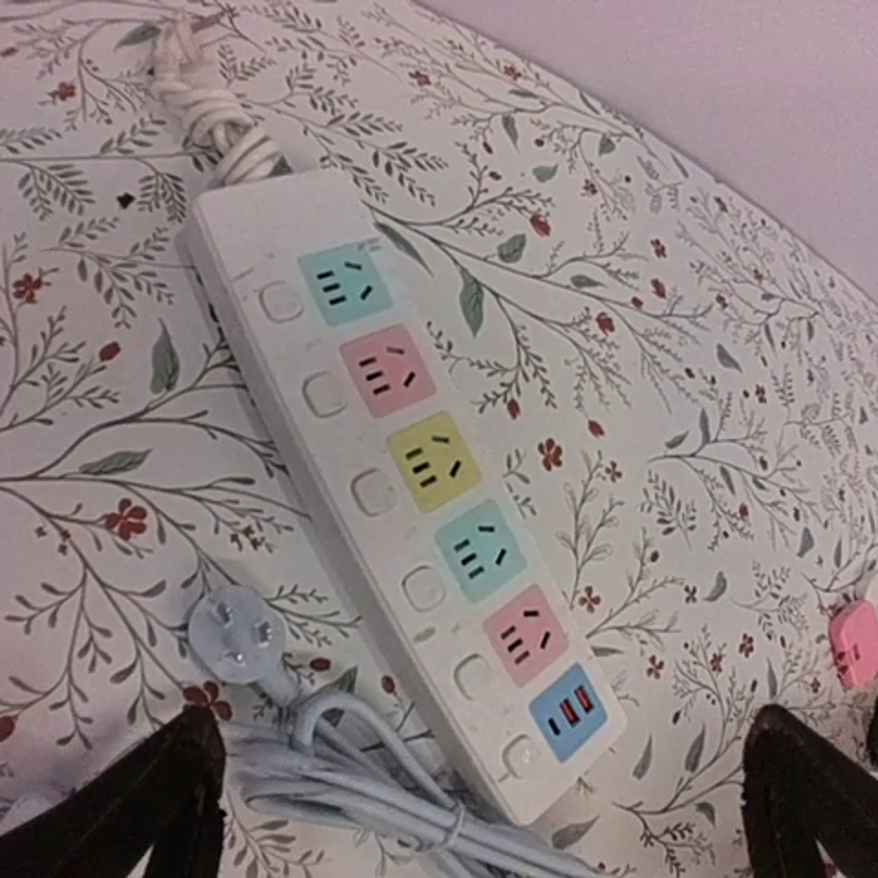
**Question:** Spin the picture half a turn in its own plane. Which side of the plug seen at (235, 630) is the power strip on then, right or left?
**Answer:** left

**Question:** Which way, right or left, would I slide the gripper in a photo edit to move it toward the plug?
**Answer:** left

